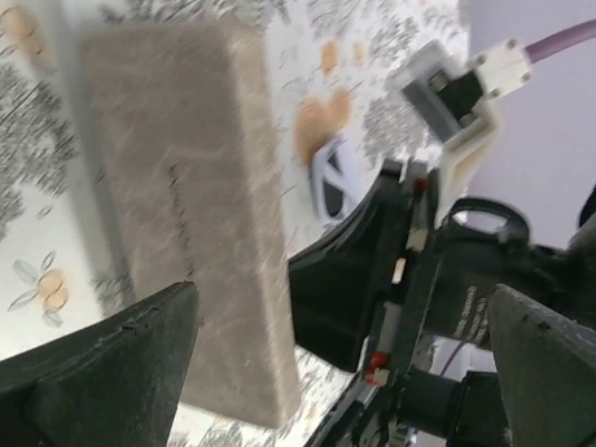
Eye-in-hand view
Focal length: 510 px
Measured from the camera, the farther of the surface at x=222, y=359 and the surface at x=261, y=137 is the surface at x=222, y=359.
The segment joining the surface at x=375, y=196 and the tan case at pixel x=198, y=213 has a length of 3 inches.
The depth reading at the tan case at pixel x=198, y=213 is 7 inches.
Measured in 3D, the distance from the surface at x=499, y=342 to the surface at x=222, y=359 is 5 inches.
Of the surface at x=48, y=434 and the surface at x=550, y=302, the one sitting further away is the surface at x=550, y=302.
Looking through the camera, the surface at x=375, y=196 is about 9 inches away.
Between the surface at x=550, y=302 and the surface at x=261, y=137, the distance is 6 inches.
